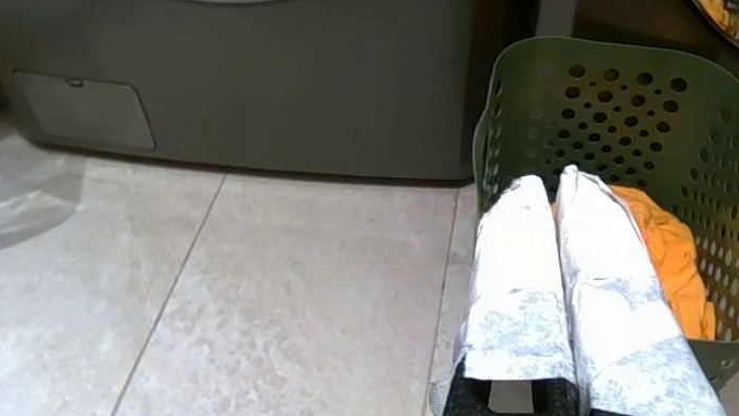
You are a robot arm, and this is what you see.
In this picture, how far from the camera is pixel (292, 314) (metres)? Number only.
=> 0.895
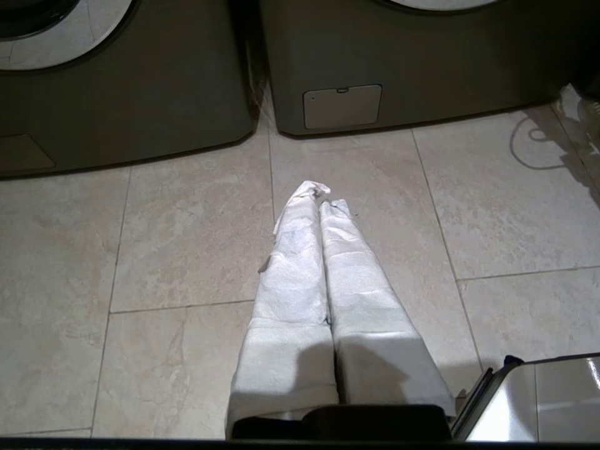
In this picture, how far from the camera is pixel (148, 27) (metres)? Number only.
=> 0.669
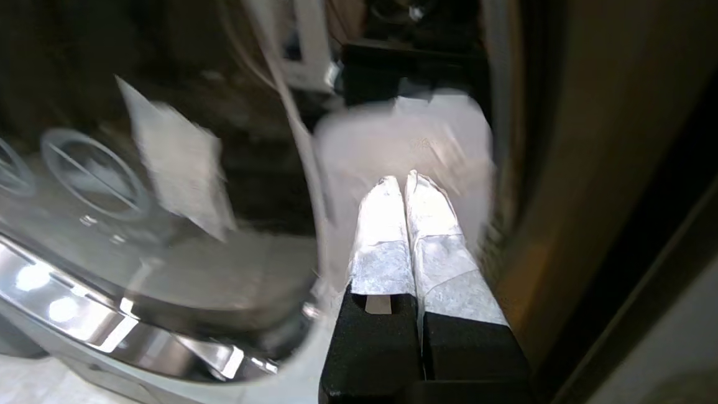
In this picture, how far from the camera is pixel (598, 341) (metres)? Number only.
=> 0.245
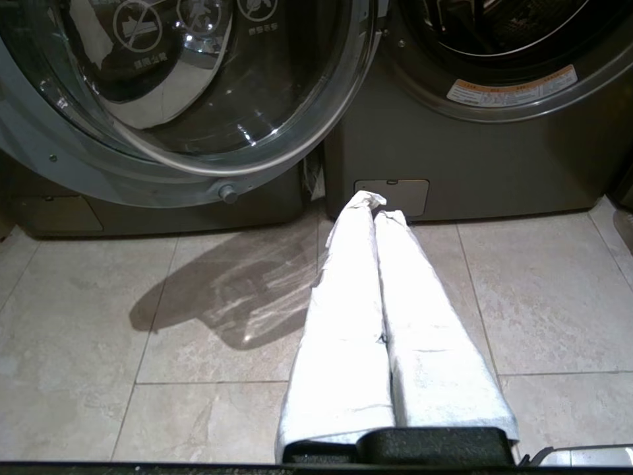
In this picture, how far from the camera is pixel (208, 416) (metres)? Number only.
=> 0.753
